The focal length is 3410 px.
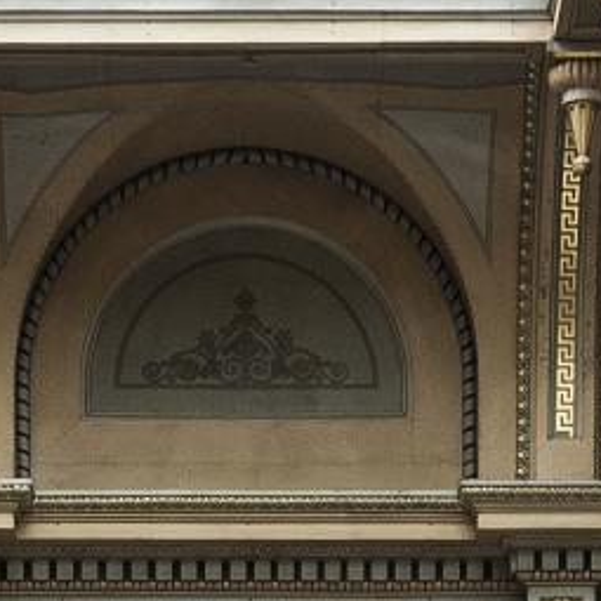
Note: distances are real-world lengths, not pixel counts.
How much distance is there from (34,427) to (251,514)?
4.75ft

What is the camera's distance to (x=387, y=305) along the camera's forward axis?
20.2 m

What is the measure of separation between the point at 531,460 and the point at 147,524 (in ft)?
7.32

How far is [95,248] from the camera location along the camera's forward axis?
66.0 feet

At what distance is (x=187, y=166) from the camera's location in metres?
20.1

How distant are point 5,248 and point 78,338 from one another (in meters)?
0.78

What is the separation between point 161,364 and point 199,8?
2.64 meters

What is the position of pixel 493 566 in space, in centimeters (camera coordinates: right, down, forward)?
(111, 153, 1969)

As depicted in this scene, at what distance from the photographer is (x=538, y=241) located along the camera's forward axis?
19.6 m

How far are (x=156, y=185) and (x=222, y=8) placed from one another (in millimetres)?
1992

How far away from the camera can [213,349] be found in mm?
20156

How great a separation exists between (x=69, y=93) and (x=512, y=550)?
3.62m

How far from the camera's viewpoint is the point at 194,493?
63.9ft

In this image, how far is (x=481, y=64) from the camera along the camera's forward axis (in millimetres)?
19197

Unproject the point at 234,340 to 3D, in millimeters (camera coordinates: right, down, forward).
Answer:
(-390, 236, 20155)

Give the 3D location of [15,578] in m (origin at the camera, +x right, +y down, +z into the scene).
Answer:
(-1.63, 1.59, 19.60)

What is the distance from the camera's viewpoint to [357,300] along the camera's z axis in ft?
66.4

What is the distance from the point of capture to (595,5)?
58.4ft
